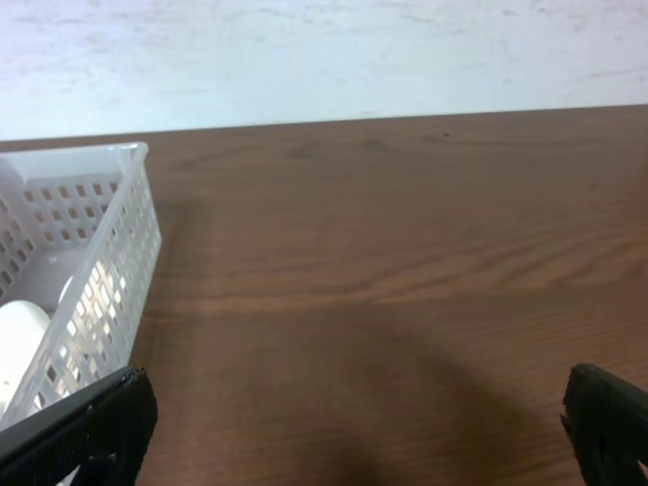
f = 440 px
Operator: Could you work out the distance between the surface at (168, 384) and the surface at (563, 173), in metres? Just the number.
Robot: 0.443
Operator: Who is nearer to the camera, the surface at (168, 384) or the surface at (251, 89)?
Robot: surface at (168, 384)
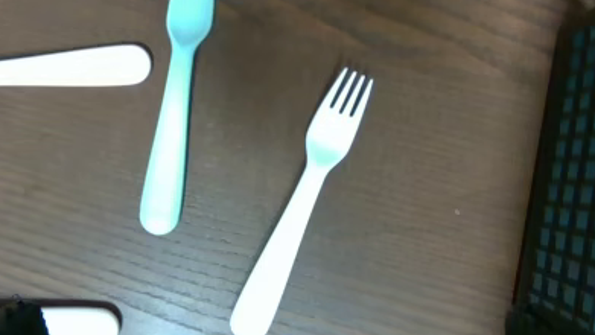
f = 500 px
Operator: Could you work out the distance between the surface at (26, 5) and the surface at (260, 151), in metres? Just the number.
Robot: 0.157
